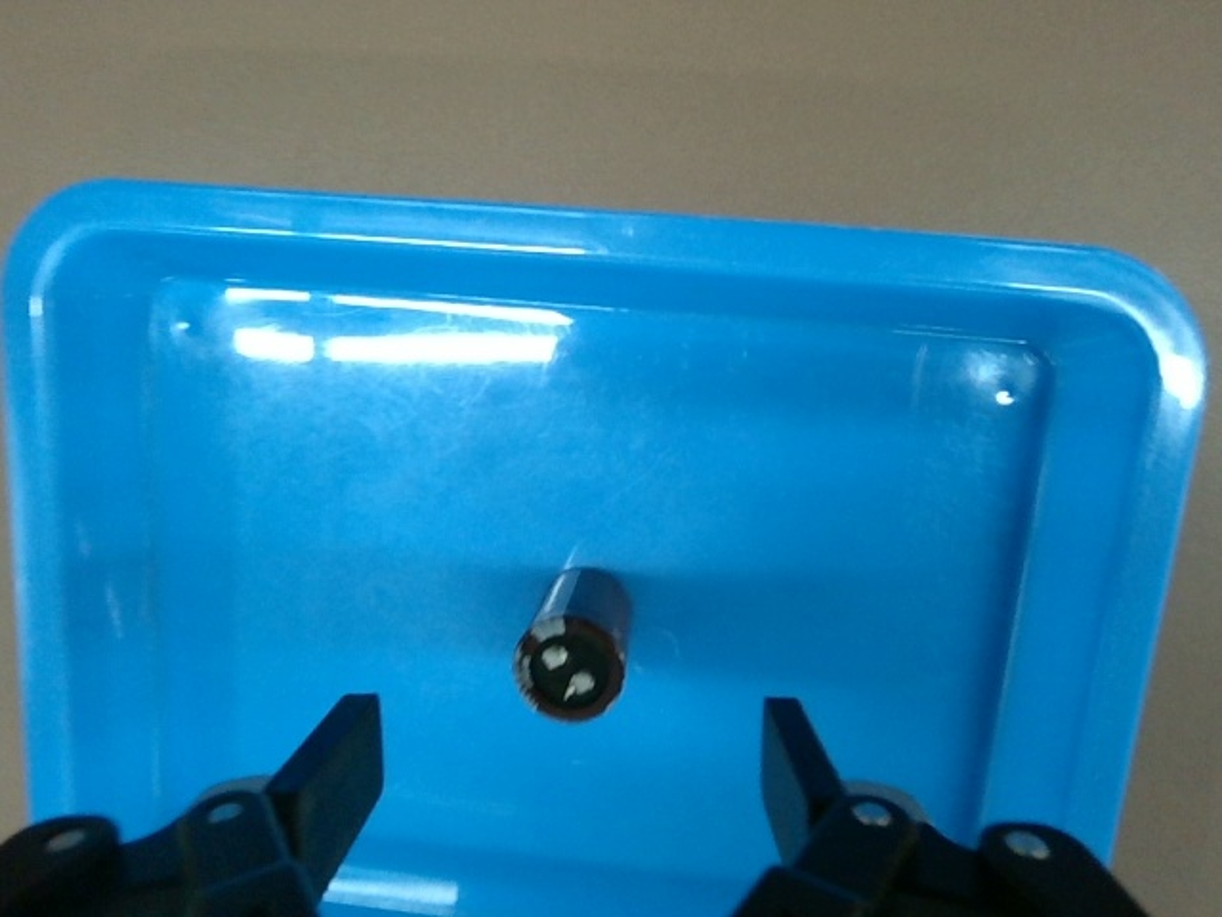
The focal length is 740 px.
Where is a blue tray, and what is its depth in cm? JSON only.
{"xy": [871, 467], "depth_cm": 22.9}
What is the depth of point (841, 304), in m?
0.208
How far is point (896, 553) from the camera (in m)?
0.232
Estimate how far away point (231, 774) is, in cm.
25.9
